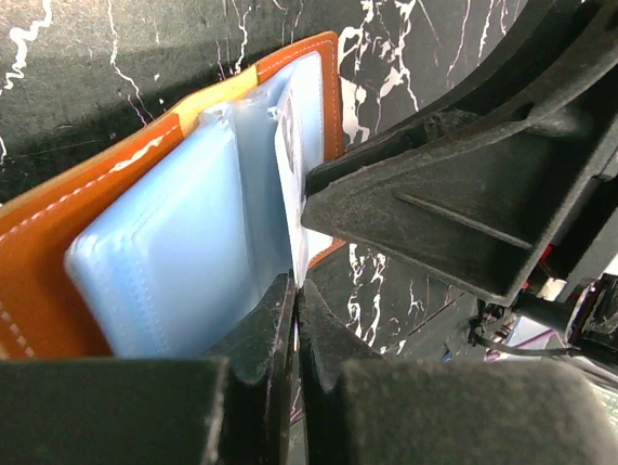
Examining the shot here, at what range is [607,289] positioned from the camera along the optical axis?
0.405m

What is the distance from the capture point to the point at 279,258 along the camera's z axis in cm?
14.7

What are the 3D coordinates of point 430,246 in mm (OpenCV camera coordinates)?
(45, 5, 160)

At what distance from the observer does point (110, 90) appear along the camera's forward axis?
0.409ft

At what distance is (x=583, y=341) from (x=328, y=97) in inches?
14.88

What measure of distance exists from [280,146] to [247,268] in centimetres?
4.1

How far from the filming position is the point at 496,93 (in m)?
0.164

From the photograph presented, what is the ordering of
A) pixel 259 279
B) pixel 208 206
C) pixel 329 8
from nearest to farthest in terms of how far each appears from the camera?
1. pixel 208 206
2. pixel 259 279
3. pixel 329 8

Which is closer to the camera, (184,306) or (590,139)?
(184,306)

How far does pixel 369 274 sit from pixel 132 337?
0.600 feet

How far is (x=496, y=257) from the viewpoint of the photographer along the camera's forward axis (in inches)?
6.08

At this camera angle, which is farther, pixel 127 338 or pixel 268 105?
pixel 268 105

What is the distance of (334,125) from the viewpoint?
18.9 centimetres

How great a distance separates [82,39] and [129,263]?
7.2cm

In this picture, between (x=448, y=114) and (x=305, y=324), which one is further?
(x=448, y=114)

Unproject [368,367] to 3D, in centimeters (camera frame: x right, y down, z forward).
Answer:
(0.5, 1.1, 3.3)

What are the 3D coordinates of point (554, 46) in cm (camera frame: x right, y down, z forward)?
(8.9, -6.8, 15.4)

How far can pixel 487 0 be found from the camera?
24.9cm

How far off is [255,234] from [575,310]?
1.311 feet

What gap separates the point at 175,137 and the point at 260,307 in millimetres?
51

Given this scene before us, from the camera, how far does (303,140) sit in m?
0.166

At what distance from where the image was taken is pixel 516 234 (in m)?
0.144

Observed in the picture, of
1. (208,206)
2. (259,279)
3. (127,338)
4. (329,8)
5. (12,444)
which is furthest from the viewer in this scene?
(329,8)
